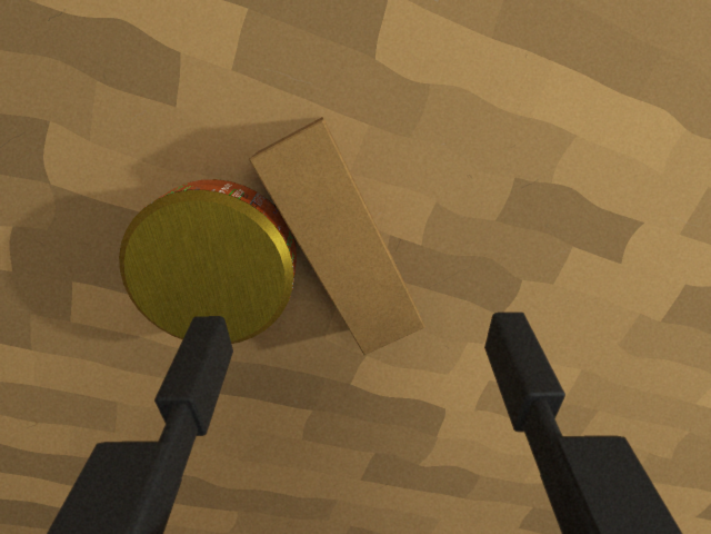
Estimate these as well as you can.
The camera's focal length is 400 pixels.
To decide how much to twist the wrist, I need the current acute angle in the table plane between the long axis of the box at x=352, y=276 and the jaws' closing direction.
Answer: 65 degrees.
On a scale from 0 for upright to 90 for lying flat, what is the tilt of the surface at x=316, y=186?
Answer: 90 degrees.
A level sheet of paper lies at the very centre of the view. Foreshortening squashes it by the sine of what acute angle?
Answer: 67 degrees.
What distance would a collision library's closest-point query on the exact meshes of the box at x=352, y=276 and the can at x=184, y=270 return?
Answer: 0.005 m.
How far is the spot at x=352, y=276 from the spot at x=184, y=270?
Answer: 0.083 m.
